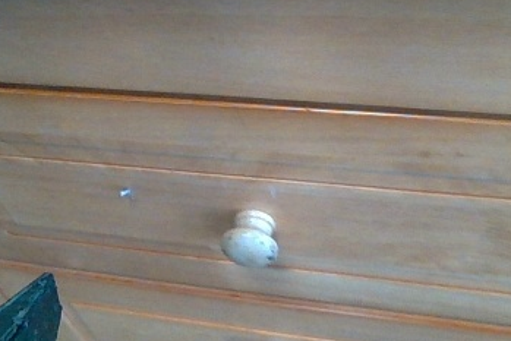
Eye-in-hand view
What is the distance between the camera and the drawer seen at (388,215), in mm? No need to be exact. Leave out the unit.
Answer: 238
How far should the hand move laterally to line up with the drawer seen at (388,215), in mm? No need to be exact. Leave out the unit. Positive means right.
Answer: +51
